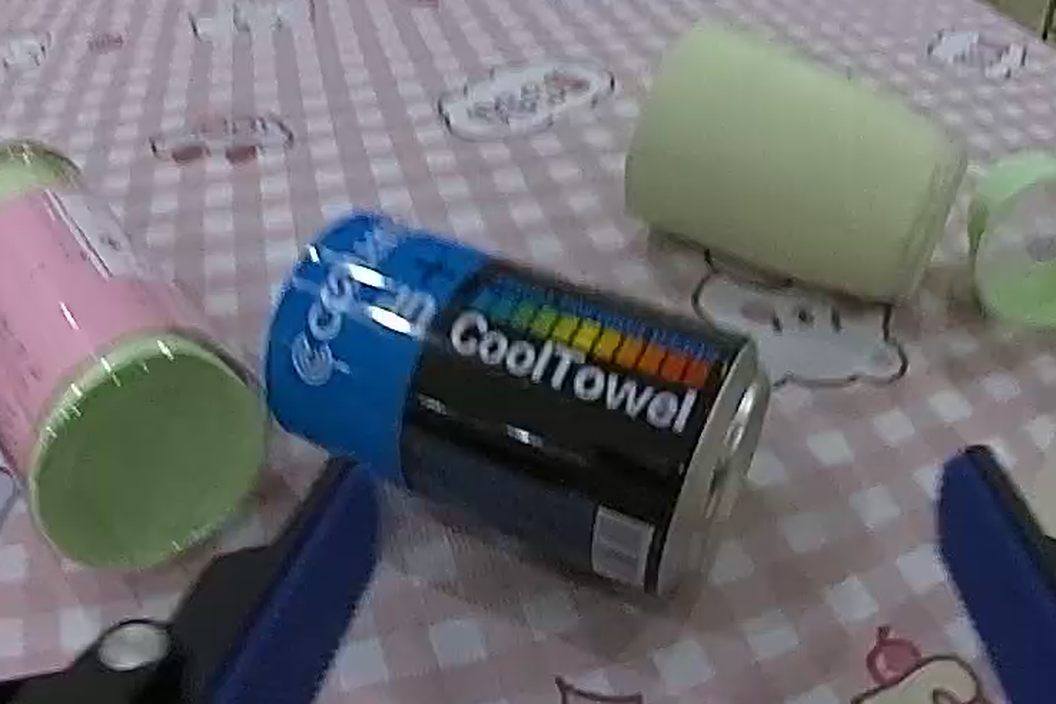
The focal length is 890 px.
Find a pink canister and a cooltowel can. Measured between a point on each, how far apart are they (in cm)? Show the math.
Pink canister: at (95, 349), depth: about 16.4 cm
Cooltowel can: at (517, 399), depth: about 18.2 cm
Difference across the image: about 9.4 cm
Depth difference = 18.2 - 16.4 = 1.8 cm
Distance = sqrt(difference across the image^2 + depth difference^2) = sqrt(9.4^2 + 1.8^2) = 9.6 cm
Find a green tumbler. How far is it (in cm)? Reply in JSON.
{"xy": [790, 170], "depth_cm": 28.0}
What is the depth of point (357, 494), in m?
0.10
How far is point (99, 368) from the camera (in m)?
0.16
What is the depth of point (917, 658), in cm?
19.6
